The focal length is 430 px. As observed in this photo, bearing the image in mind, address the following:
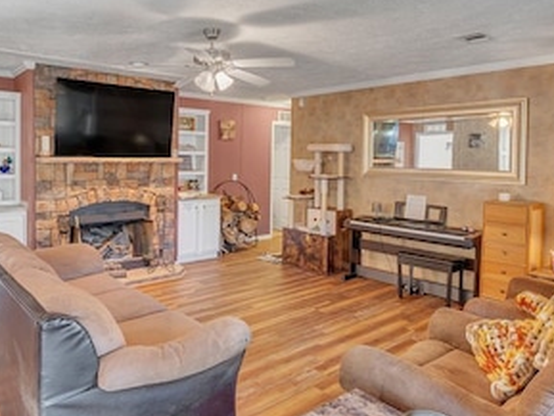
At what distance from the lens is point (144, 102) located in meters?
5.04

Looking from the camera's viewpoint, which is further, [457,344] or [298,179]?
[298,179]

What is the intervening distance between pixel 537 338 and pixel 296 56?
2.97m

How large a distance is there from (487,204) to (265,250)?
3.42 metres

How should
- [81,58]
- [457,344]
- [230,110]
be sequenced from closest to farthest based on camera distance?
1. [457,344]
2. [81,58]
3. [230,110]

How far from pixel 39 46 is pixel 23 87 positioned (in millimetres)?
1062

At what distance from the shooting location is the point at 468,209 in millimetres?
5080

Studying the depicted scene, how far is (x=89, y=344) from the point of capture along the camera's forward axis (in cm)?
175

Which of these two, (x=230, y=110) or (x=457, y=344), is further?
(x=230, y=110)

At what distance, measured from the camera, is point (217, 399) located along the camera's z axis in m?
2.28

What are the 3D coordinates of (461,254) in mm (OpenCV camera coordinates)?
(1878, 424, 5055)

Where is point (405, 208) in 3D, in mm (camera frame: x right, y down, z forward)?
(1435, -64, 5423)

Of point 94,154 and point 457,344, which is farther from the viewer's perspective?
point 94,154

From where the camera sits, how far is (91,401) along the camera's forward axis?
1.79m

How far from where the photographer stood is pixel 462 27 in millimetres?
3353

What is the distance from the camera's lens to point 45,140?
4315 millimetres

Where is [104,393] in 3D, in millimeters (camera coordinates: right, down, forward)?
(-746, 761, 1819)

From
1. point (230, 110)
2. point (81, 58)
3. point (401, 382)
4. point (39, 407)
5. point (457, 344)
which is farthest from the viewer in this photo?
point (230, 110)

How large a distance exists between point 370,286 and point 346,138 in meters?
1.96

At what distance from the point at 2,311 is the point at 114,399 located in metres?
0.82

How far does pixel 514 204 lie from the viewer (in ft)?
14.6

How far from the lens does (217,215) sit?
6422 millimetres

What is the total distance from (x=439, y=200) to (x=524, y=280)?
73.6 inches
